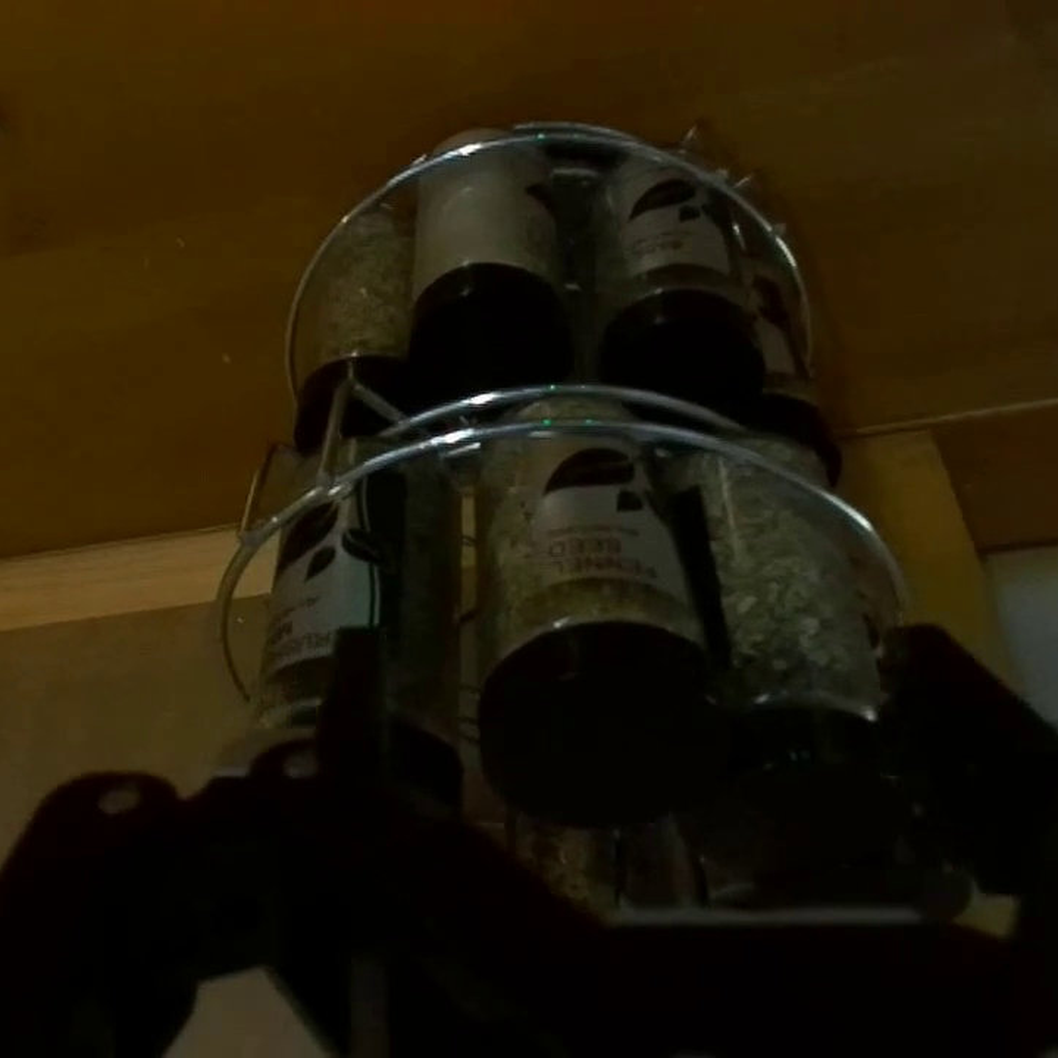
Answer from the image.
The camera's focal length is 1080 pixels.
Query: Looking at this picture, how long is the jar labelled fennel seed at (600,717)? In inches, please. Number only.
Result: 3.0
Query: From this photo, how wide is the jar labelled fennel seed at (600,717)? In inches, please. Number only.
Result: 1.5
Query: What's the range from the camera to the jar labelled fennel seed at (600,717)? In inches, please. Number only.
Result: 7.1
